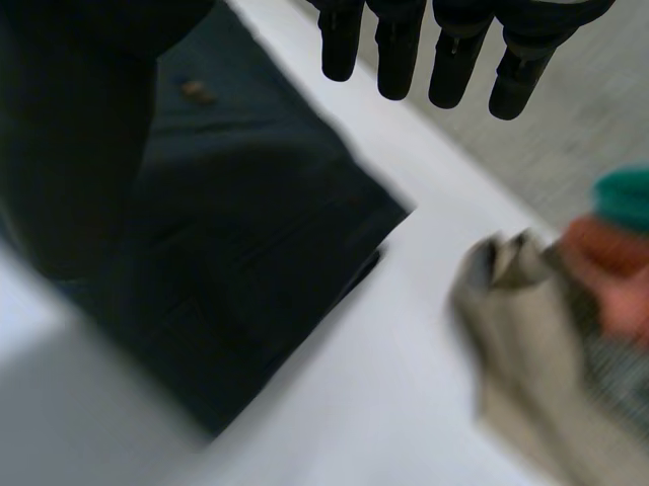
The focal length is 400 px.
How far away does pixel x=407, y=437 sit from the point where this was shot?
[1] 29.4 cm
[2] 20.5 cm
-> 2
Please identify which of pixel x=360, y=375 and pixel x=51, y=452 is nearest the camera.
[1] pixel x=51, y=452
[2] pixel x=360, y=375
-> 1
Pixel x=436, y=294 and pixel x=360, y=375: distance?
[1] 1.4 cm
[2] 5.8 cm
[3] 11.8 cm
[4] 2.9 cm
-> 3
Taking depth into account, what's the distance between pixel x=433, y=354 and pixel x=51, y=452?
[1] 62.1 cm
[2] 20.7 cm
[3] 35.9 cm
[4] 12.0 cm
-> 2
